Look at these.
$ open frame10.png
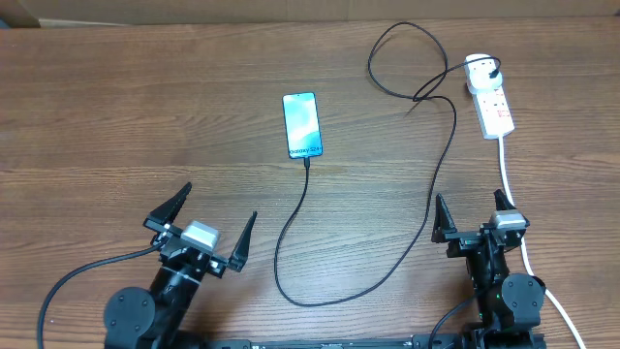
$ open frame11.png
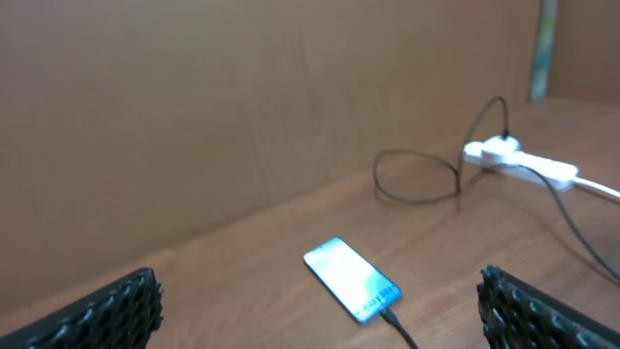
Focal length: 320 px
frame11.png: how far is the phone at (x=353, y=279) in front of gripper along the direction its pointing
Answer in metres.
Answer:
0.274
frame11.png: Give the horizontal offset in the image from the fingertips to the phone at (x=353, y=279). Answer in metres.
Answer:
right: 0.062
